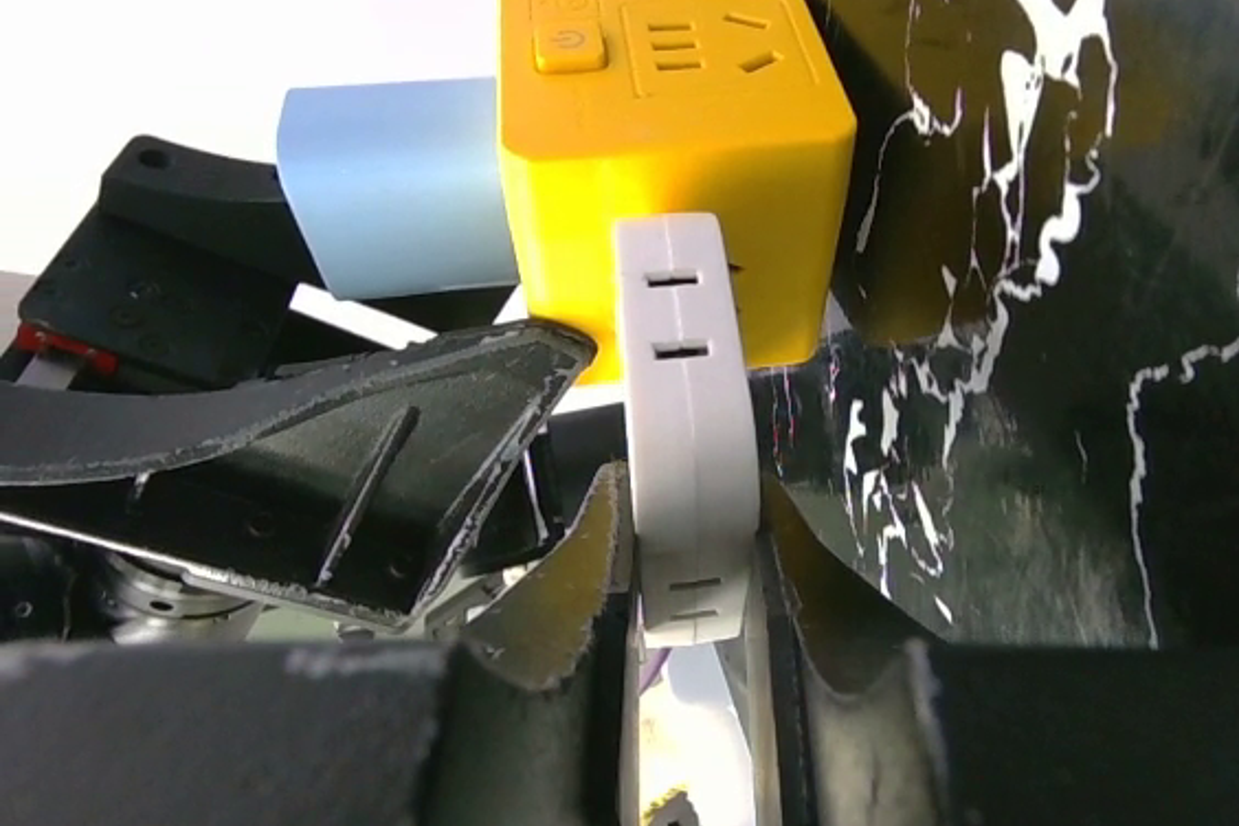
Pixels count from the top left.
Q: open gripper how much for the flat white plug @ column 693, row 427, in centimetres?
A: 1.6 cm
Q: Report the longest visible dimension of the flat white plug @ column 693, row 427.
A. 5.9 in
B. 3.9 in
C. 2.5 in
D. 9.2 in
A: C.
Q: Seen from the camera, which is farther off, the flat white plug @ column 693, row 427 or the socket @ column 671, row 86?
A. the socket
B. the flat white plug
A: A.
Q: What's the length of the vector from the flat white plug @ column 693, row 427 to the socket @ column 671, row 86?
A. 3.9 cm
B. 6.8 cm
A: B.
